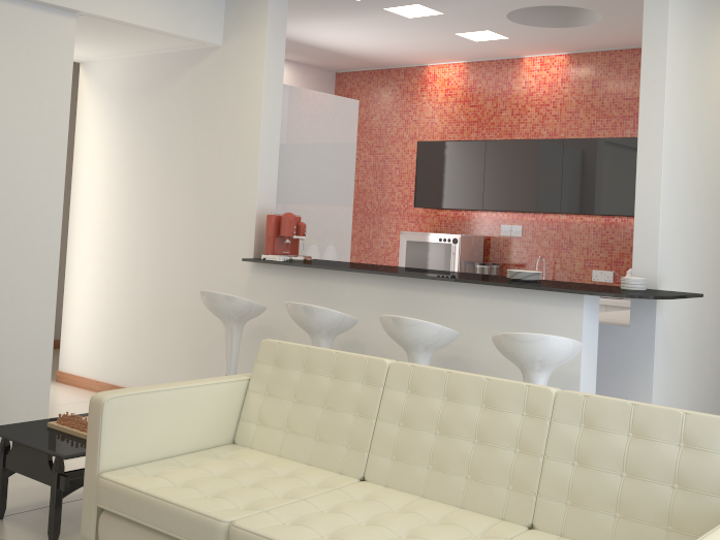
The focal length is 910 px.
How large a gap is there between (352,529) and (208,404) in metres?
1.19

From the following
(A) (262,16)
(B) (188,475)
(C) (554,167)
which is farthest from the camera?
(C) (554,167)

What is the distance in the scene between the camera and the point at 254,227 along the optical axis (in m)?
6.49

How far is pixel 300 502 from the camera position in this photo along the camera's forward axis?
139 inches

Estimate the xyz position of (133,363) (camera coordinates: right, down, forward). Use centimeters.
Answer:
(-178, 73, 737)

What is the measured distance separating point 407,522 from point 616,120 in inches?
220

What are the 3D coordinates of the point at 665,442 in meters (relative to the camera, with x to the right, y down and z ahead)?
(1.03, 0.58, 3.11)

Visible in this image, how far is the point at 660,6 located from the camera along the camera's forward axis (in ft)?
17.0

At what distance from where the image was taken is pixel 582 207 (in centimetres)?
784

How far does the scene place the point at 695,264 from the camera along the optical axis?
5683 mm

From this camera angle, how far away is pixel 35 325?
5885mm

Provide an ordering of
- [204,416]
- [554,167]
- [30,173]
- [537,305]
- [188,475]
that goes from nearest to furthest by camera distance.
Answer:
[188,475], [204,416], [537,305], [30,173], [554,167]

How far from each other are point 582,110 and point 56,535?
585 centimetres

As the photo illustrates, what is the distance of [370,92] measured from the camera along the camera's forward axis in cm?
983

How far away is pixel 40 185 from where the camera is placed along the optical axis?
19.1 feet

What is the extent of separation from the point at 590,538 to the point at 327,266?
3034 millimetres

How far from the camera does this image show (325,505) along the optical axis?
3.52 meters

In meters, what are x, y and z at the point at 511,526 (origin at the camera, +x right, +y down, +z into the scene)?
(0.54, 0.91, 3.33)

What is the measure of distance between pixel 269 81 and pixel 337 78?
379 cm

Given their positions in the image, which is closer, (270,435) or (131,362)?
(270,435)

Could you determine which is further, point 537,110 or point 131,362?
point 537,110

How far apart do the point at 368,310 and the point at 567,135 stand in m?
3.45

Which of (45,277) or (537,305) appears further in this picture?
(45,277)
